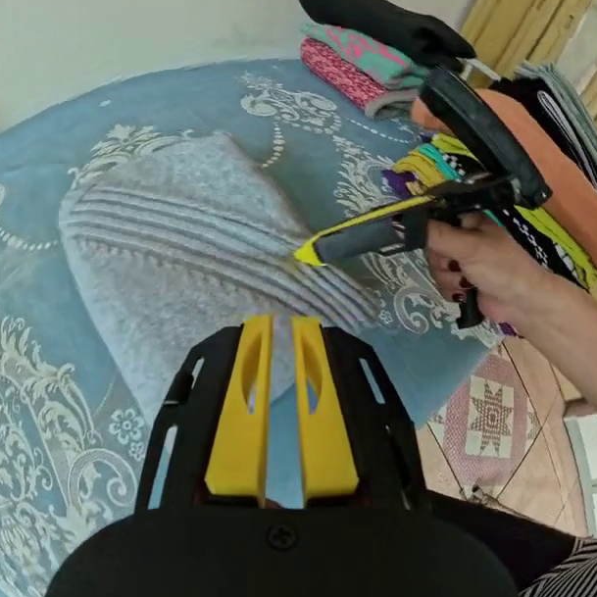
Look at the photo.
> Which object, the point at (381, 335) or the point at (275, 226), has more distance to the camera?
the point at (381, 335)
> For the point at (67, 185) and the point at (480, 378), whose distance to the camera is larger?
the point at (480, 378)
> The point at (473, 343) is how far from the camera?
16.0 inches
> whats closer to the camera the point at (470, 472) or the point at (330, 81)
the point at (330, 81)
